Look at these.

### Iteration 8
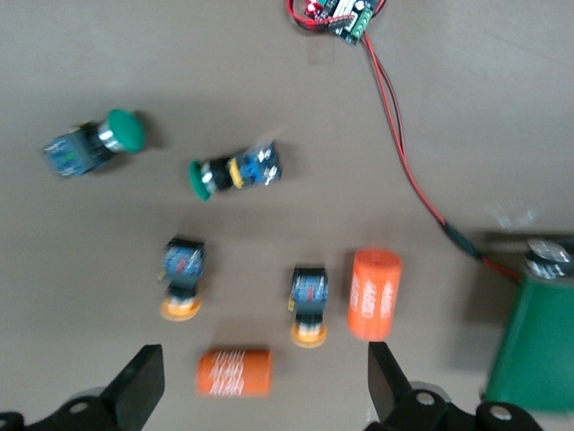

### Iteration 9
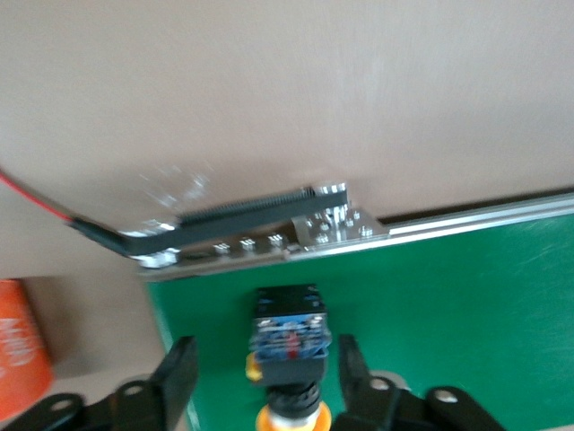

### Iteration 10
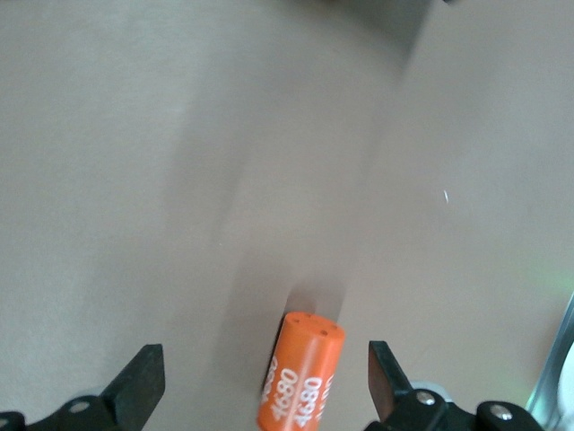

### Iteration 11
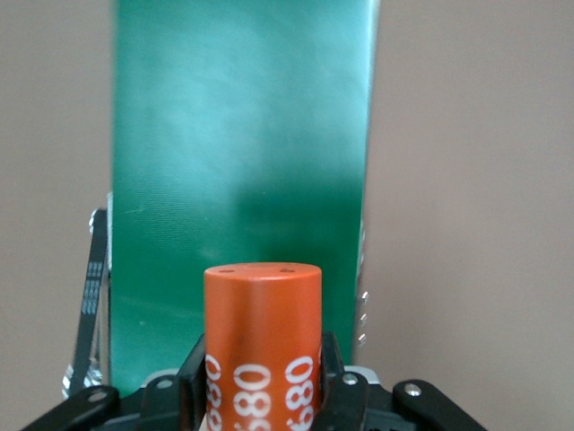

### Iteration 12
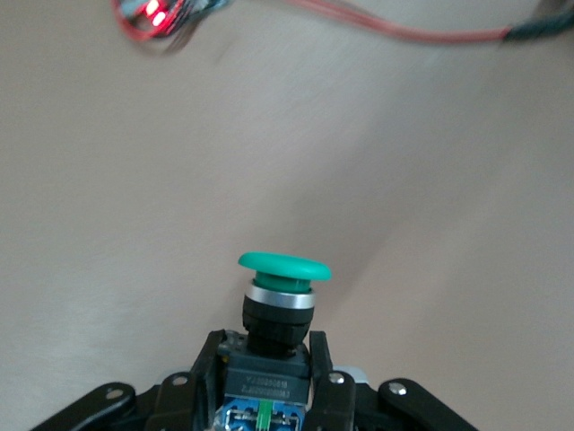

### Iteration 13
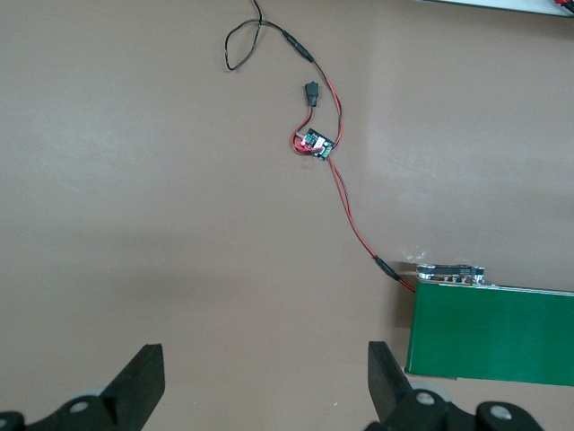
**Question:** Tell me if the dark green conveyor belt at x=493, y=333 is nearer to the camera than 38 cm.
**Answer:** no

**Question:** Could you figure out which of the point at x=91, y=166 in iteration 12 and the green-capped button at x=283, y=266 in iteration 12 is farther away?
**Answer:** Seen from the camera, of the point at x=91, y=166 in iteration 12 and the green-capped button at x=283, y=266 in iteration 12 the further one is the point at x=91, y=166 in iteration 12.

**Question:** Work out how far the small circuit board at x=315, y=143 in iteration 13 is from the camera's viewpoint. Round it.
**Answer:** Seen from the camera, the small circuit board at x=315, y=143 in iteration 13 lies at a depth of 58 cm.

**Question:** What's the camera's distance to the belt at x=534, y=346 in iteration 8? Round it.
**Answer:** The belt at x=534, y=346 in iteration 8 lies at roughly 32 cm from the camera.

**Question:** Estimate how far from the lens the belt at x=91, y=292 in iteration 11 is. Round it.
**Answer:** The distance between the lens and the belt at x=91, y=292 in iteration 11 is 22 cm.

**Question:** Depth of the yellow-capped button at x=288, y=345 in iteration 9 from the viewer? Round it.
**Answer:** From the look of it, the yellow-capped button at x=288, y=345 in iteration 9 is 16 cm from the camera.

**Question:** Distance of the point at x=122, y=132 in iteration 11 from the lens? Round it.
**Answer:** The point at x=122, y=132 in iteration 11 appears at a camera distance of 20 cm.

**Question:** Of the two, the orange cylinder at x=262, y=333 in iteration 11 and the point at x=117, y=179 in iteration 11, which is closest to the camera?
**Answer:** Weighing the orange cylinder at x=262, y=333 in iteration 11 against the point at x=117, y=179 in iteration 11 for camera distance, the nearer is the orange cylinder at x=262, y=333 in iteration 11.

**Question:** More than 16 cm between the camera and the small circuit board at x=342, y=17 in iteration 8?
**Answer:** yes

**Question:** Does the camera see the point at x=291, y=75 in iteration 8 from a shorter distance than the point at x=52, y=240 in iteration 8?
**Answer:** yes

